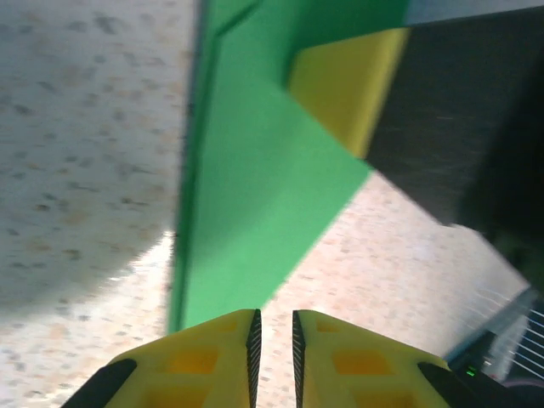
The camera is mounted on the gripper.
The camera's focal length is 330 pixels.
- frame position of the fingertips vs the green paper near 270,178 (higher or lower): lower
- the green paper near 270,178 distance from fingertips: 0.054 m
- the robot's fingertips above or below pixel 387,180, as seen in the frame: below
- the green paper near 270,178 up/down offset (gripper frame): up: 0.024 m
